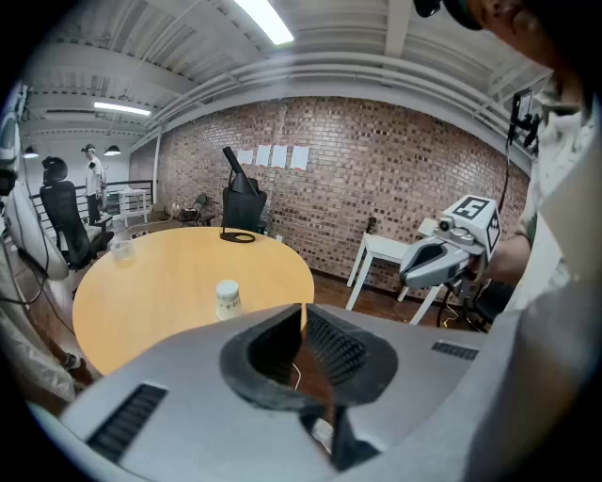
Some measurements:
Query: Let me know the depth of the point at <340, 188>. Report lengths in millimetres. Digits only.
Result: 1593
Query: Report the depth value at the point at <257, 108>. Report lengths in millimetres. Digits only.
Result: 1583
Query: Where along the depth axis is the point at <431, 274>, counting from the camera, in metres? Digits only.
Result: 0.149
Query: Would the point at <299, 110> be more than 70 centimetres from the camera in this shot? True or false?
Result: true
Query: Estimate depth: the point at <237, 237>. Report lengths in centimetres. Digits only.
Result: 82.5
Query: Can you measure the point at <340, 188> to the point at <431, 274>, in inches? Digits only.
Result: 63.1
